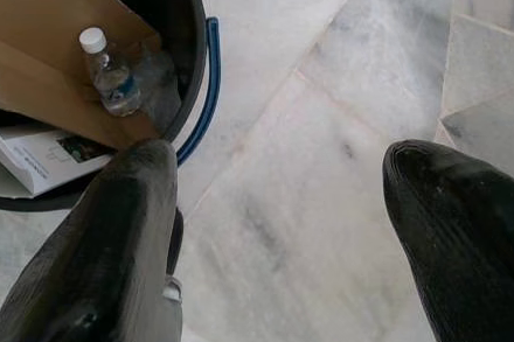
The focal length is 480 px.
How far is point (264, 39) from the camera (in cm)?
72.6
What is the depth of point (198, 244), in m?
0.686
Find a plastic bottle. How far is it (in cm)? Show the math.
Pixel: (109, 70)
Edges: (87, 28), (130, 114)
Size in pixels = √((130 − 87)² + (114 − 28)²) = 96 px
Actual size ≈ 12.0 cm
Distance = focal length × actual size / size in pixels = 480 × 12.0 / 96 = 60.0 cm
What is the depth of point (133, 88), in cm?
61.3
